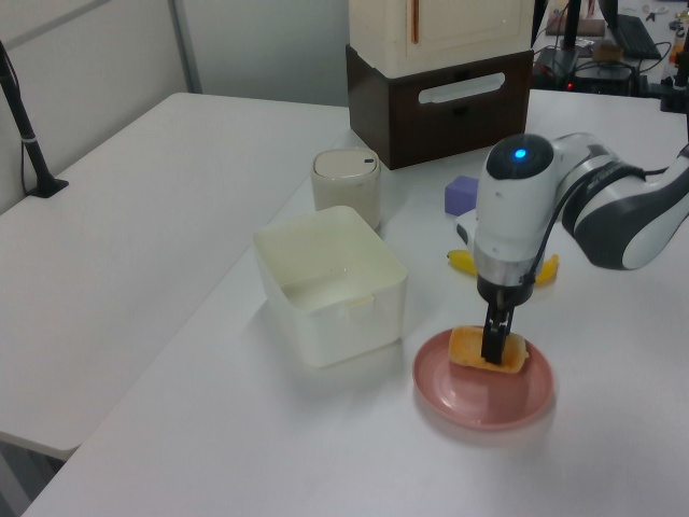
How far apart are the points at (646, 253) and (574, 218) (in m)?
0.083
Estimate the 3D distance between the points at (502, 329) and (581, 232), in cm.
18.9
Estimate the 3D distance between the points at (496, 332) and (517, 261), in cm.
12.1
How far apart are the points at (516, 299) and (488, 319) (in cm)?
6.6
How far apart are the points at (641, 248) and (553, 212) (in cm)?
11.6
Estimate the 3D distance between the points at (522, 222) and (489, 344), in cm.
21.3
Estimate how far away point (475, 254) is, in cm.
82.8
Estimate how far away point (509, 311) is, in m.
0.892
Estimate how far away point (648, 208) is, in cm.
67.9
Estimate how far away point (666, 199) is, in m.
0.680
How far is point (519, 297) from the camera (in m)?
0.849
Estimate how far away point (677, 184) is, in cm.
68.0
